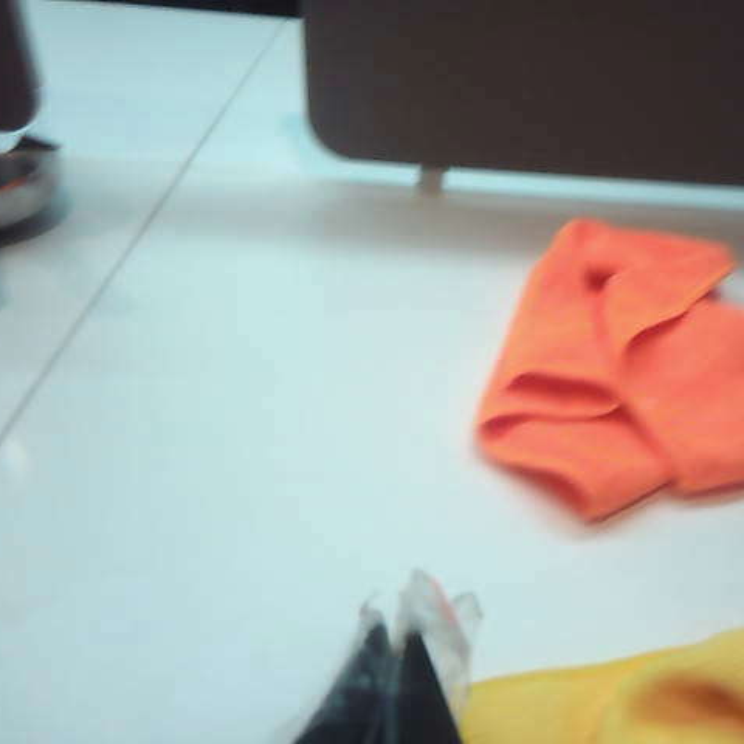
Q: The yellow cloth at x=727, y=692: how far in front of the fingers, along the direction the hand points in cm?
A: Approx. 7.2 cm
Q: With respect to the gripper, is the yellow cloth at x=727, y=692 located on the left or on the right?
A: Right
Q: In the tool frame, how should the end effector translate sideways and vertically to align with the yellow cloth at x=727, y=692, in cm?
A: 8.6 cm right, 10.2 cm down
